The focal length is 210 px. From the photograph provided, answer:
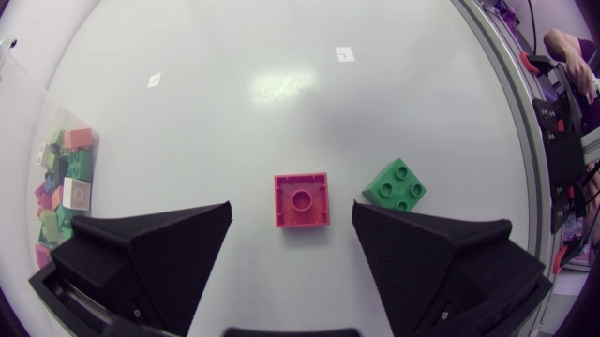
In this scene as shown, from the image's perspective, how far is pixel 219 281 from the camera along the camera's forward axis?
131 mm

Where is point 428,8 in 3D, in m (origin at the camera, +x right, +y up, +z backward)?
(0.191, 0.200, -0.197)

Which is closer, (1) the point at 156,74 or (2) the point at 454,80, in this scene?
(2) the point at 454,80

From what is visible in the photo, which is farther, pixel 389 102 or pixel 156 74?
pixel 156 74

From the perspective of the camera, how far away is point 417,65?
0.560ft

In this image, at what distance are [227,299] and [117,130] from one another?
0.646 feet

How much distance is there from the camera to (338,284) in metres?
0.127

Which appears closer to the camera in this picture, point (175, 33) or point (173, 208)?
point (173, 208)

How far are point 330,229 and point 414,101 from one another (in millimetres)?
129

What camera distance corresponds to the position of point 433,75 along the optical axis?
0.167 m

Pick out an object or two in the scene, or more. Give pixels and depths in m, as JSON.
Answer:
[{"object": "red brick", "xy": [302, 199], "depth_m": 0.128}, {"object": "green brick", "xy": [395, 184], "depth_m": 0.125}]

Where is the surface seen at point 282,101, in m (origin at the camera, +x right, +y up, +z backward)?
(-0.007, 0.041, -0.166)

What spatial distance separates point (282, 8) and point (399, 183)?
0.694ft

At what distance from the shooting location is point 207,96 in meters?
0.171

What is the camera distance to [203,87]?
0.573ft

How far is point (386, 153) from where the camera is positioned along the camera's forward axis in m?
0.150

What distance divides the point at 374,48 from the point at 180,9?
0.845 ft

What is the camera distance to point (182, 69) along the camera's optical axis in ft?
0.600
